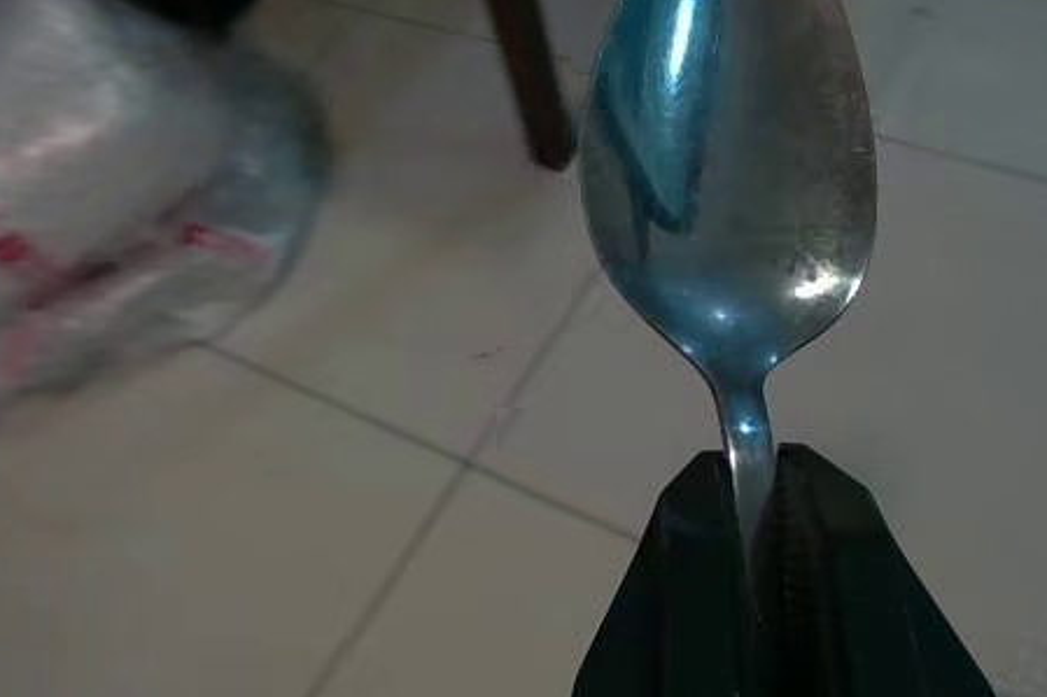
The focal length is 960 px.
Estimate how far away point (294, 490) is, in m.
0.937
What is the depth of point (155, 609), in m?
0.895
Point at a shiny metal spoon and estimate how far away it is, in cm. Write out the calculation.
Position in the image: (726, 150)
Edges: (595, 242), (876, 211)
Size in the image = √((876 - 595)² + (242 - 211)²) = 283 px
Physical size ≈ 3.9 cm
Distance = focal length × physical size / size in the image = 960 × 3.9 / 283 = 13.2 cm
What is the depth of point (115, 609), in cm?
90.0
